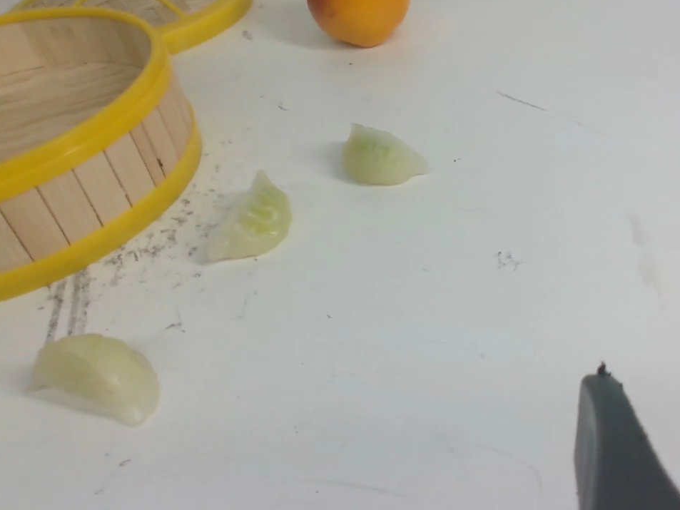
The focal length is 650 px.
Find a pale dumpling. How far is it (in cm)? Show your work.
Pixel: (382, 162)
Endpoints: (343, 149), (427, 171)
Apparent size = √((427 - 343)² + (171 - 149)²) = 87 px
True size ≈ 5.0 cm
Depth = focal length · true size / apparent size = 650 · 5.0 / 87 = 37.4 cm
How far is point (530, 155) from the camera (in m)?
0.377
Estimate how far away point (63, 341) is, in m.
0.272
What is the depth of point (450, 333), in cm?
28.7
